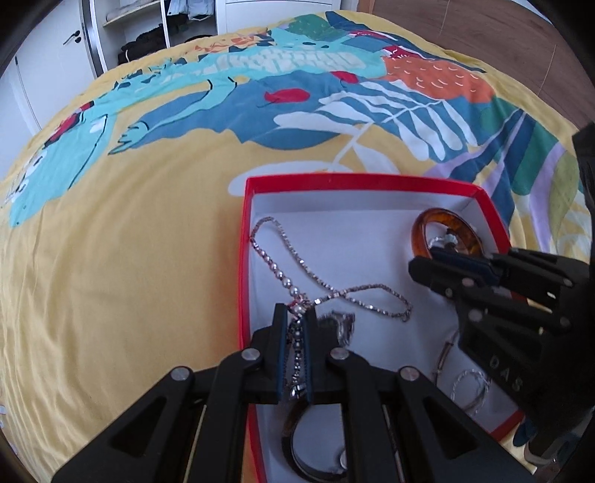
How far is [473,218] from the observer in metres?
0.163

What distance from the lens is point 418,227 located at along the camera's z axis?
14.8 cm

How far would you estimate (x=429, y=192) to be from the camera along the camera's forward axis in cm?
15.7

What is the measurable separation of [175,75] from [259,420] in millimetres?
580

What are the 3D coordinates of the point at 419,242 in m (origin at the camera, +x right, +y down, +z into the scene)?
(0.087, -0.006, 0.142)

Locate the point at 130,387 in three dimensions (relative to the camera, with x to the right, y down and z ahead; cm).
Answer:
(-11.0, 9.1, 10.2)

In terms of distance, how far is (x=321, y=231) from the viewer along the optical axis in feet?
0.526

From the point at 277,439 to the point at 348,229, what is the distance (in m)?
0.147

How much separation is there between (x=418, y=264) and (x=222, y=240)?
0.434ft

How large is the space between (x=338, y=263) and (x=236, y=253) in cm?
6.9

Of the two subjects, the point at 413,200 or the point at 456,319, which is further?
the point at 413,200

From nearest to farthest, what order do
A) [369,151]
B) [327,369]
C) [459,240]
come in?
[327,369], [459,240], [369,151]

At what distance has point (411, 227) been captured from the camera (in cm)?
16.6

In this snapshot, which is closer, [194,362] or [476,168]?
[194,362]

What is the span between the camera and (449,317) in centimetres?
13.5

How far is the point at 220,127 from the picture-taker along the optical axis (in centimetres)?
21.3

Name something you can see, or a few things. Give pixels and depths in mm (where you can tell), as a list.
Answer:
- yellow printed bedspread [122, 279]: 136 mm
- red box [243, 260]: 117 mm
- dark bangle [289, 448]
- silver chain [313, 278]

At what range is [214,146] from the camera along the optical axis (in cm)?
19.6
